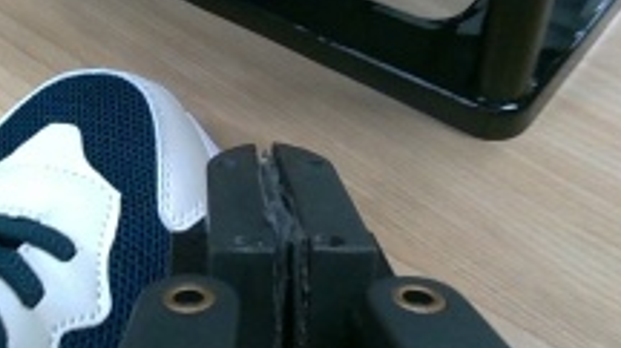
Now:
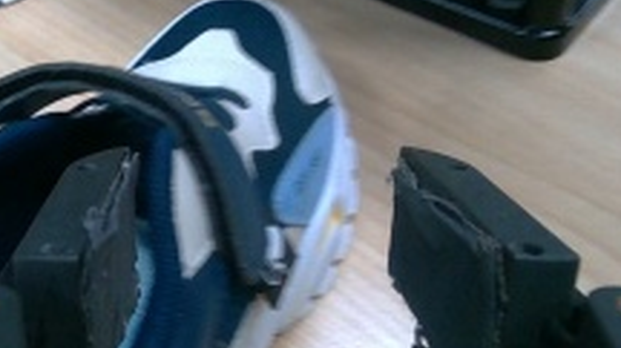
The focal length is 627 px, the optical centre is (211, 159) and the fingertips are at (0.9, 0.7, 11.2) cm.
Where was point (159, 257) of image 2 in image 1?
out of view
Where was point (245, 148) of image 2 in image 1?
[50, 330]
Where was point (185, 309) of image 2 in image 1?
out of view
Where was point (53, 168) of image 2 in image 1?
out of view
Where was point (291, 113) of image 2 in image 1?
[141, 254]
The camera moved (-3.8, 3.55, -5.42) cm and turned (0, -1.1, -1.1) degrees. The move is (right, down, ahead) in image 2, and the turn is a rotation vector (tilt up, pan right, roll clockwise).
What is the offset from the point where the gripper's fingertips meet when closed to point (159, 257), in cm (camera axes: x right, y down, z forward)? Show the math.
Match in image 1: out of view, so can't triangulate
Estimated depth: about 12.5 cm
Right of the camera = (x - centre x) * depth / focal length = (159 - 211) * 12.5 / 627 = -1.0 cm
Down from the camera = (y - centre y) * depth / focal length = (257 - 159) * 12.5 / 627 = 2.0 cm
From the fingertips = (right, down, depth) - fingertips = (-1.0, 2.0, 12.5) - (0.9, 0.7, 11.2) = (-1.9, 1.3, 1.3) cm
Between the fingers? maybe
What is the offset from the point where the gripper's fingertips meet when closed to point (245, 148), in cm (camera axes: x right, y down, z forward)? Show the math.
Match in image 1: (50, 330)
Lens distortion: small
Corrected for the turn = (50, 330) rotated by (0, 1.1, 1.1) degrees = (60, 326)
Disparity in x = 60 - 245 = -185 px
Pixels from centre = 60 - 211 = -151 px
Depth = (focal length * move right - pixels from centre * move ahead) / disparity = (627 * (-3.8) - (-151) * (-5.42)) / (-185) = (-2382.6 - 818.42) / (-185) = -3201.02 / (-185) = 17.3 cm
Right of the camera = (x - centre x) * depth / focal length = (245 - 211) * 17.3 / 627 = 0.9 cm
Down from the camera = (y - centre y) * depth / focal length = (148 - 159) * 17.3 / 627 = -0.3 cm
From the fingertips = (right, down, depth) - fingertips = (0.9, -0.3, 17.3) - (0.9, 0.7, 11.2) = (0.0, -1.0, 6.1) cm
Between the fingers? no
